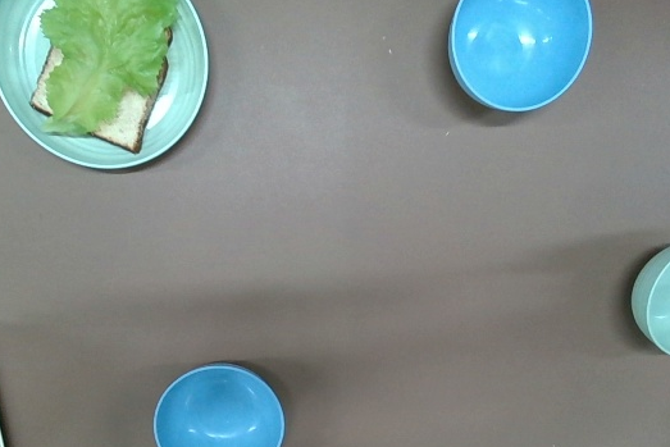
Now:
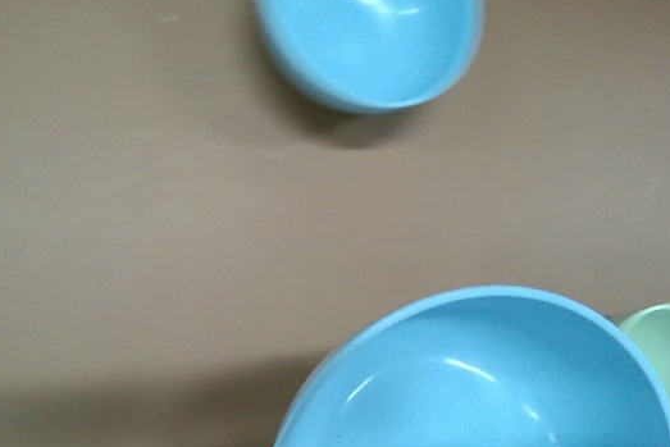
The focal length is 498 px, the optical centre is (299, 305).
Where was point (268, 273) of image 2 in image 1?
[435, 200]
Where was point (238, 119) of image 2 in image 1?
[425, 108]
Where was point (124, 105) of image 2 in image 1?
[362, 103]
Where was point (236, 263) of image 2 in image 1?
[417, 194]
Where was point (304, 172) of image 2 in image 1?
[462, 139]
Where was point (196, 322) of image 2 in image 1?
[392, 227]
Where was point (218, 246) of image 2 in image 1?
[408, 184]
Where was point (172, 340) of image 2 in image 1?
[379, 236]
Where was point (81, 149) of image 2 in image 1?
[338, 130]
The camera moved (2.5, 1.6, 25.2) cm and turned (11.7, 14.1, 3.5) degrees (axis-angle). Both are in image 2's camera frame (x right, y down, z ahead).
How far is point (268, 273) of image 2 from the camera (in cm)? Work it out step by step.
Same point in image 1: (435, 200)
Lens distortion: small
Corrected for the turn = (435, 200) rotated by (-11.7, -14.1, -3.5) degrees = (304, 301)
Parallax in x = 304 - 268 = 36 px
Pixels from centre = 304 - 299 = 5 px
Depth = (focal length × move right - pixels from centre × move ahead) / parallax = (498 × 2.5 - 5 × 25.2) / 36 = (1245 - 126) / 36 = 1119 / 36 = 31.1 cm
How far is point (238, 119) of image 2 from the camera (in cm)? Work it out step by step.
Same point in image 1: (425, 108)
Lens distortion: small
Corrected for the turn = (425, 108) rotated by (-11.7, -14.1, -3.5) degrees = (288, 219)
Parallax in y = 219 - 119 = 100 px
Pixels from centre = 219 - 305 = -86 px
Depth = (focal length × move down - pixels from centre × move ahead) / parallax = (498 × 1.6 - (-86) × 25.2) / 100 = (796.8 - (-2167.2)) / 100 = 2964 / 100 = 29.6 cm
